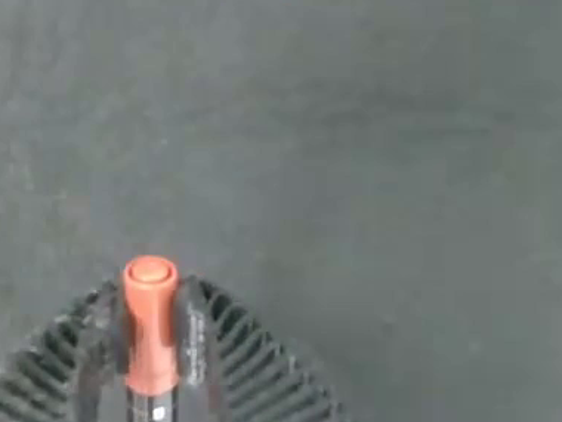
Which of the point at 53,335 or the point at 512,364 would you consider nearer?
the point at 53,335

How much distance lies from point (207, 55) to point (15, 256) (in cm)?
8.2

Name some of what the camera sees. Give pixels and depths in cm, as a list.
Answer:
- red-capped pen [151,286]: 12.1 cm

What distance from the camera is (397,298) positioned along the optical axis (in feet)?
0.727

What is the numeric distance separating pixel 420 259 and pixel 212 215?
0.071 meters

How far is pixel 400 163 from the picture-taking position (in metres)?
0.216

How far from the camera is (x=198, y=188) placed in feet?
0.658

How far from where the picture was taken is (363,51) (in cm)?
20.8

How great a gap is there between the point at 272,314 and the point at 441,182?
69 millimetres

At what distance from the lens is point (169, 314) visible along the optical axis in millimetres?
124

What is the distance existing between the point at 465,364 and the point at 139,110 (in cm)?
13.7

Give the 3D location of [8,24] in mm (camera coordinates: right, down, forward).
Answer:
(-76, -52, 181)

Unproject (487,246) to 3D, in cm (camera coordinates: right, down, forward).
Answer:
(6.8, 1.2, 22.9)

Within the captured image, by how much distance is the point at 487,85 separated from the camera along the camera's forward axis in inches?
8.68

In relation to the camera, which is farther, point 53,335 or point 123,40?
point 123,40

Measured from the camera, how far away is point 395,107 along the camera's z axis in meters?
0.213

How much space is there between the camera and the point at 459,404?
0.234 meters
